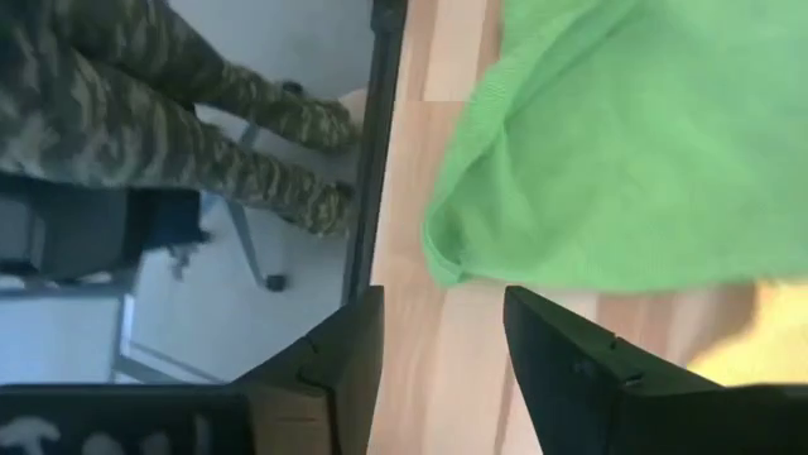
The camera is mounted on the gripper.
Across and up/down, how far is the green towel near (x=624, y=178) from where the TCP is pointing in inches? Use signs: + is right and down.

[4.3, -0.1]

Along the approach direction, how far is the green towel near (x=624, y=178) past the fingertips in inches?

4.8

